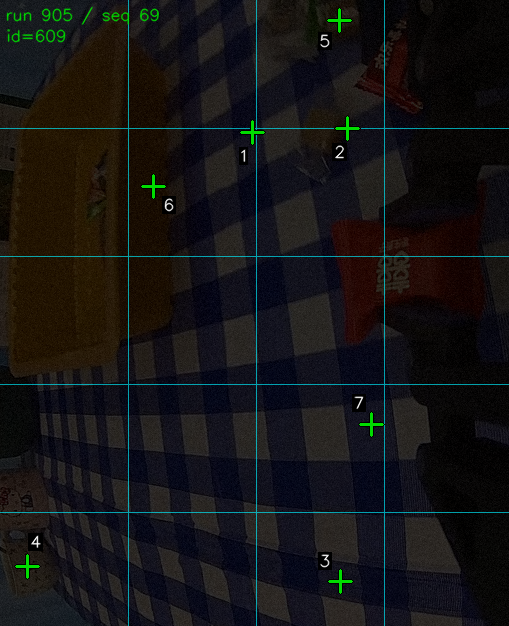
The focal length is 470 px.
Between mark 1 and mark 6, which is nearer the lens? It's mark 1.
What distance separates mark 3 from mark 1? Just about 10.4 in.
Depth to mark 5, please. Depth: 8.2 in.
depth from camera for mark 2 Estimated at 8.7 in.
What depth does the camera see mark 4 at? Maybe 19.8 in.
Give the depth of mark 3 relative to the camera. Roughly 8.6 in.
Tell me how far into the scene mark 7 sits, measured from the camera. Approximately 8.3 in.
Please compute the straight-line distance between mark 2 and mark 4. It's about 24.5 in.
